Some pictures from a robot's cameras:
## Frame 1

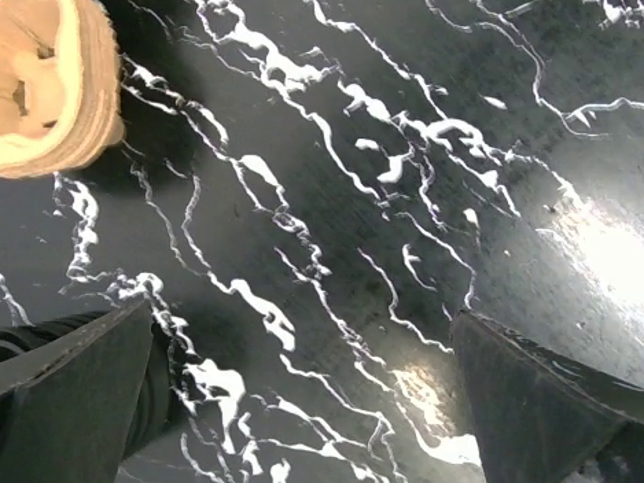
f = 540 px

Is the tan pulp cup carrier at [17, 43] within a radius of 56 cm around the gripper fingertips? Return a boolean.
true
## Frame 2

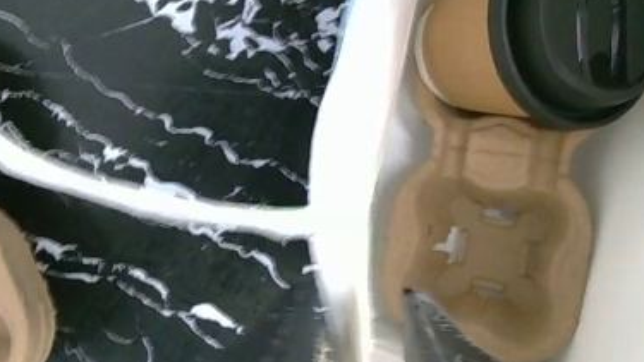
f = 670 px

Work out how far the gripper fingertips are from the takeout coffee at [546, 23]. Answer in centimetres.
16.2 cm
